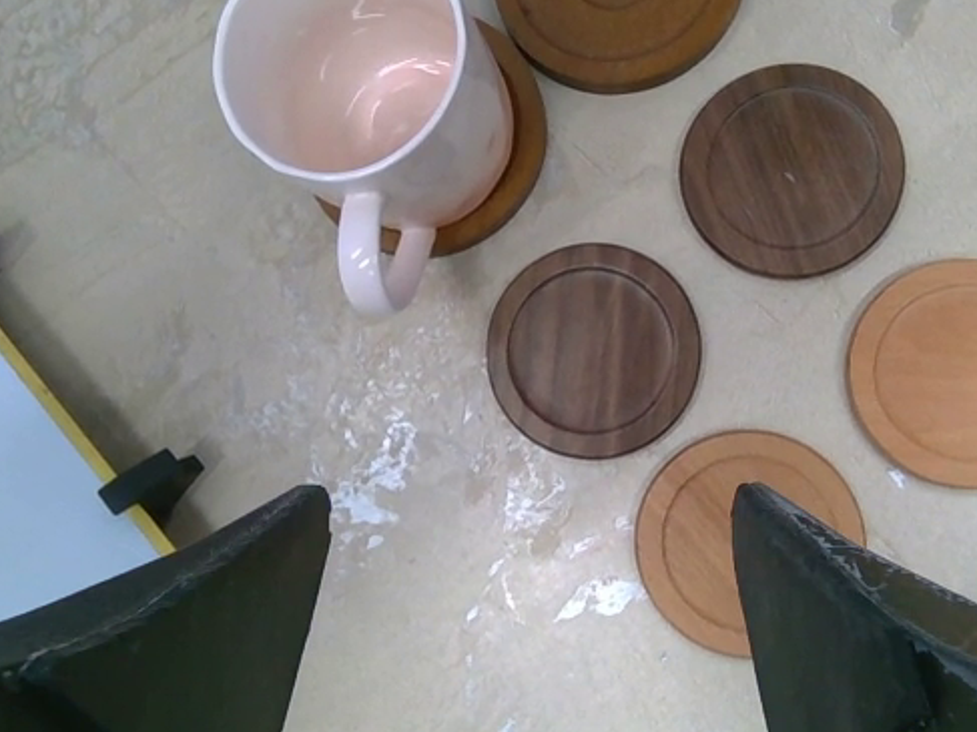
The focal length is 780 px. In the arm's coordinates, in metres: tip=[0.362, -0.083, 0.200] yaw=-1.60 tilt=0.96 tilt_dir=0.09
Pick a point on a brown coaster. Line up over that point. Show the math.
Brown coaster: pixel (791, 173)
Where the gripper would land: (622, 483)
Gap right in the image ≈ 0.071 m
Gap up in the image ≈ 0.126 m
Image right, in the arm's axes = (cos(yaw), sin(yaw)) = (cos(-1.60), sin(-1.60)) = (-0.029, -1.000)
Image up, in the arm's axes = (-sin(yaw), cos(yaw)) = (1.000, -0.029)
Move = gap right · image right + gap up · image up = 0.071 · (-0.029, -1.000) + 0.126 · (1.000, -0.029) = (0.124, -0.075) m
Goal = tip + move = (0.362, -0.083) + (0.124, -0.075) = (0.486, -0.158) m
Length of the move = √(0.124² + (-0.075)²) = 0.145 m
Lined up already (within 0.02 m)? 0.145 ≥ 0.02, so no
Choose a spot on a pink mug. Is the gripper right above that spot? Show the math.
Pink mug: pixel (358, 83)
Where the gripper would land: (622, 483)
Gap right in the image ≈ -0.106 m
Gap up in the image ≈ 0.167 m
Image right, in the arm's axes = (cos(yaw), sin(yaw)) = (cos(-1.60), sin(-1.60)) = (-0.029, -1.000)
Image up, in the arm's axes = (-sin(yaw), cos(yaw)) = (1.000, -0.029)
Move = gap right · image right + gap up · image up = -0.106 · (-0.029, -1.000) + 0.167 · (1.000, -0.029) = (0.170, 0.101) m
Goal = tip + move = (0.362, -0.083) + (0.170, 0.101) = (0.532, 0.018) m
Length of the move = √(0.170² + 0.101²) = 0.198 m
Lined up (within 0.02 m)? 0.198 ≥ 0.02, so no
